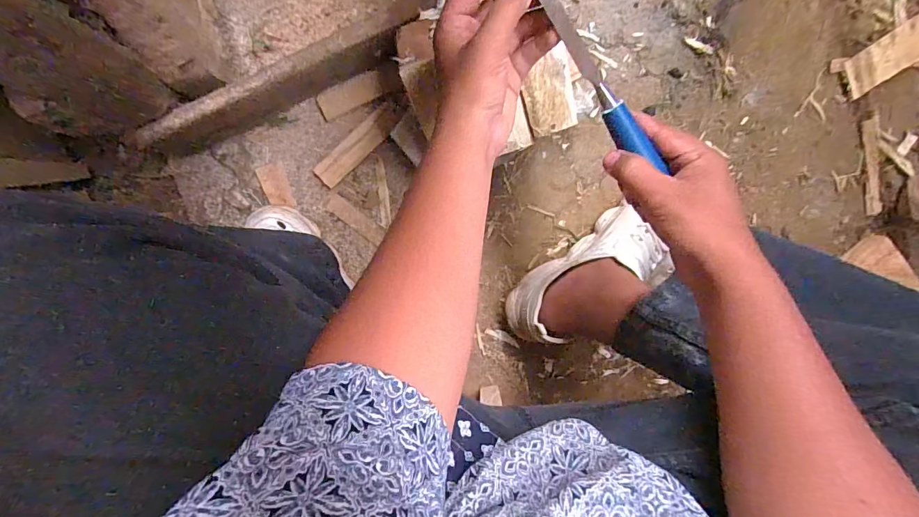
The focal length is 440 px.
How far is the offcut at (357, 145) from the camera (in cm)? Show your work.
Endpoints: (320, 181), (398, 106)
Real size ≈ 13.9 cm
Size in the image = √((398 - 320)² + (181 - 106)²) = 108 px
Distance from the camera = focal length × real size / size in the image = 440 × 13.9 / 108 = 56.6 cm
